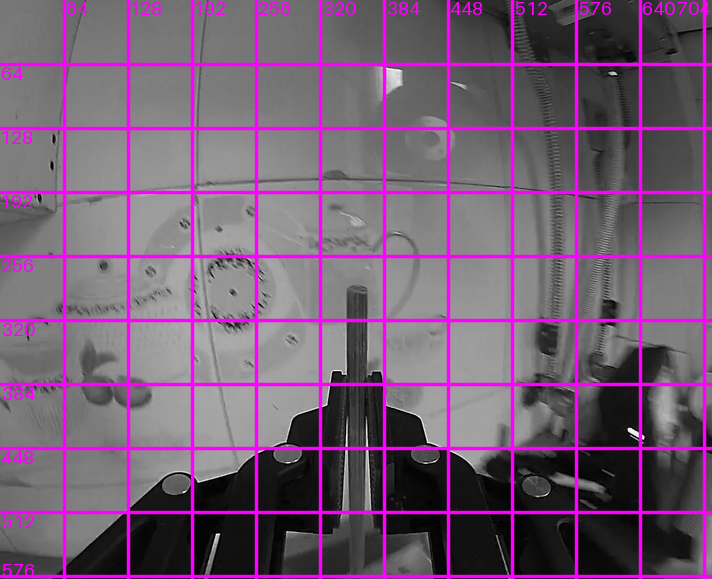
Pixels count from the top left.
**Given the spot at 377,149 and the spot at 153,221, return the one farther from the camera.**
The spot at 377,149.

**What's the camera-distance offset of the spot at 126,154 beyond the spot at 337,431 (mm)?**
137 millimetres.

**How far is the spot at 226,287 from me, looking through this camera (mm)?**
276 millimetres.

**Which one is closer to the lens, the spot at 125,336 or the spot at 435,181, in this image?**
The spot at 125,336.

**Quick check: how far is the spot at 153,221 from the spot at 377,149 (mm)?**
205 millimetres.

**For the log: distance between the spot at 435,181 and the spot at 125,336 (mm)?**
318 millimetres.

